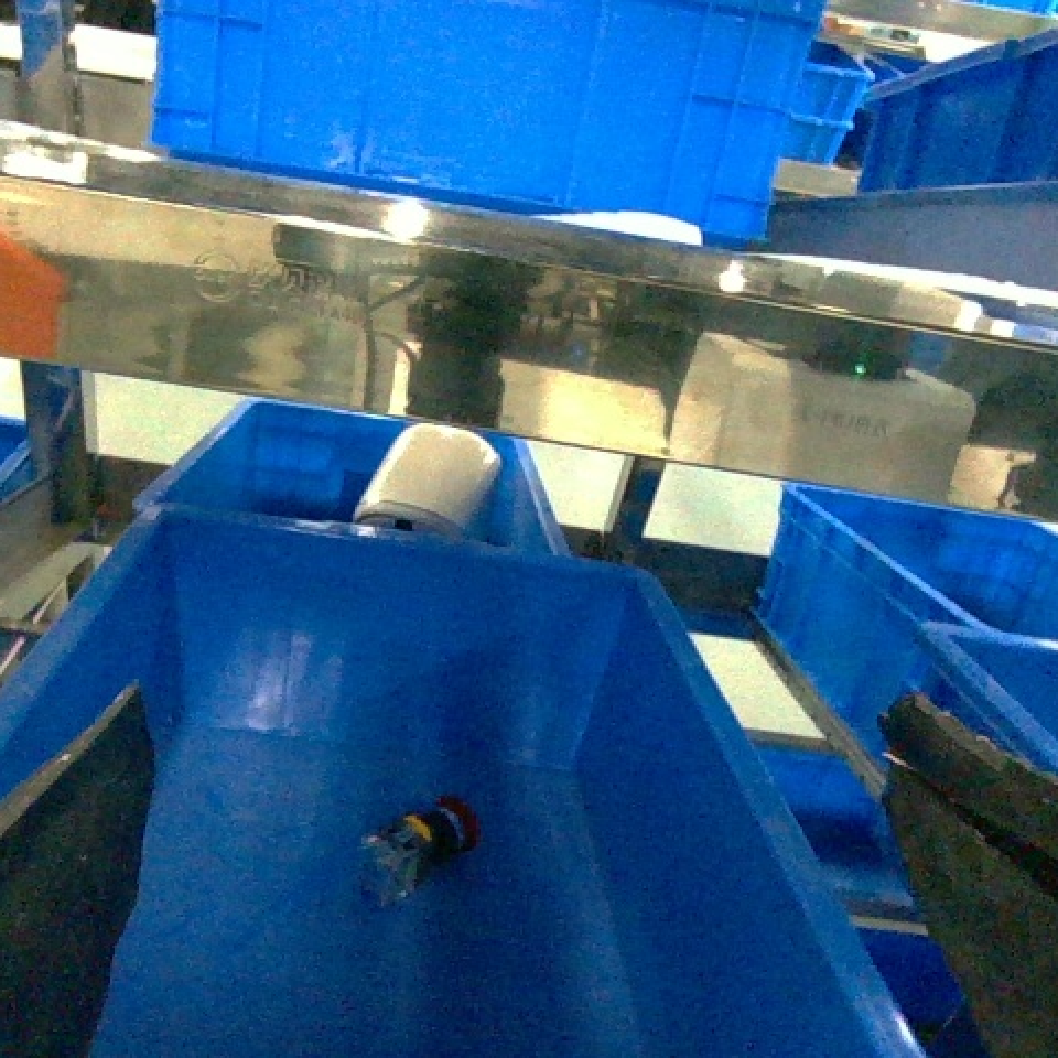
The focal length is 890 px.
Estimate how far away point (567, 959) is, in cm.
51.3
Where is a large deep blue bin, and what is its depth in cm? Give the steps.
Position in the image: (530, 104)
Endpoints: (155, 120), (785, 120)
Size in pixels = 785 - 155 = 630 px
True size ≈ 41.0 cm
Distance from the camera = focal length * true size / size in pixels = 890 * 41.0 / 630 = 57.9 cm
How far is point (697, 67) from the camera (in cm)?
55.9
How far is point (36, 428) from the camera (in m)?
1.008
